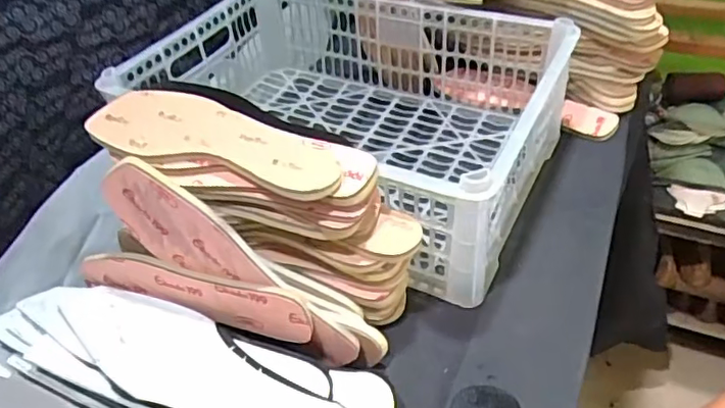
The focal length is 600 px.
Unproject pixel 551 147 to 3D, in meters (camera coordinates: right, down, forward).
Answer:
(0.231, -0.069, 0.738)

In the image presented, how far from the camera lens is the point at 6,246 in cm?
71.6

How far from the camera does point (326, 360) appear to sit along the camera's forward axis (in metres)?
0.52

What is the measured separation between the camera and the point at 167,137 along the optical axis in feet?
1.66

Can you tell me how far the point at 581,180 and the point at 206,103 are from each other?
0.42m

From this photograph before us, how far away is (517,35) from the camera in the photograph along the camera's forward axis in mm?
725

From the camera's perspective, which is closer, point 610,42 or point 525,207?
point 525,207

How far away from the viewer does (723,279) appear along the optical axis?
1132 millimetres

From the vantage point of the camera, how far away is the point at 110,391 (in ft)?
1.43

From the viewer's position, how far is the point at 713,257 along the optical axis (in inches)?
43.29

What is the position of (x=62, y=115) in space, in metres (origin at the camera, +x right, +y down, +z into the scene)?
(-0.385, -0.113, 0.775)

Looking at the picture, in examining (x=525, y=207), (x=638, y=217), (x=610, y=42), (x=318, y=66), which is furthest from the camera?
(x=638, y=217)

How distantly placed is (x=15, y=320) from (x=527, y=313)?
0.45 meters

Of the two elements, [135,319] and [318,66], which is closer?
[135,319]

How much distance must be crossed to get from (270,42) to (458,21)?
0.28 meters

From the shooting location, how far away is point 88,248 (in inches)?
34.12

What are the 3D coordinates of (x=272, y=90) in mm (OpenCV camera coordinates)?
(-130, -163, 866)

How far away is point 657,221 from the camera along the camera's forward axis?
1.02 metres

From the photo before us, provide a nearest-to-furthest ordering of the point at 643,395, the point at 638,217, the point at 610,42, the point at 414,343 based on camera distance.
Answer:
the point at 414,343 < the point at 610,42 < the point at 638,217 < the point at 643,395

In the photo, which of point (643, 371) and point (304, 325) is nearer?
point (304, 325)

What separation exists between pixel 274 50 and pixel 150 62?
0.747ft

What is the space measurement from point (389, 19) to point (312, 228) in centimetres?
38.0

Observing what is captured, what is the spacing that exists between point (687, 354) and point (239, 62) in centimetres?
125.0
